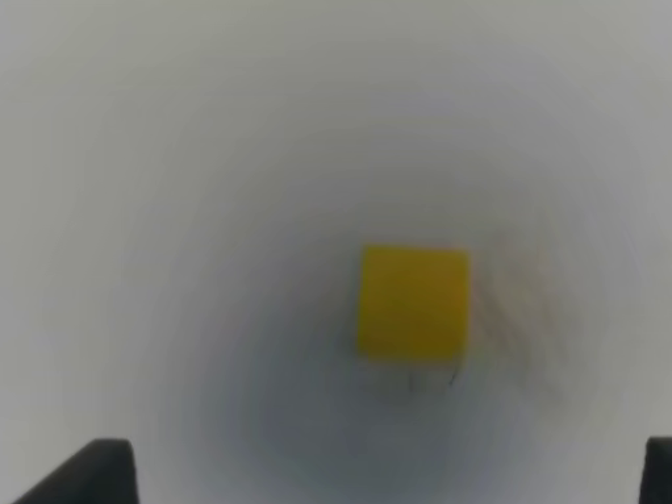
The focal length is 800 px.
(1) is the spot at pixel 297,196 closer than 0.13 metres to the camera
Solution: no
(2) is the spot at pixel 187,30 closer than 0.7 metres to the camera
Solution: yes
(3) is the spot at pixel 326,319 closer than 0.65 metres to the camera
Solution: yes
(4) is the spot at pixel 129,280 closer than 0.2 metres to the camera
Solution: no
(5) is the spot at pixel 264,7 closer than 0.23 metres to the camera
Solution: no
(6) is the spot at pixel 546,49 closer than 0.5 metres to the camera
Solution: yes
(7) please estimate depth for the spot at pixel 116,237
Solution: The range from the camera to the spot at pixel 116,237 is 0.306 metres.
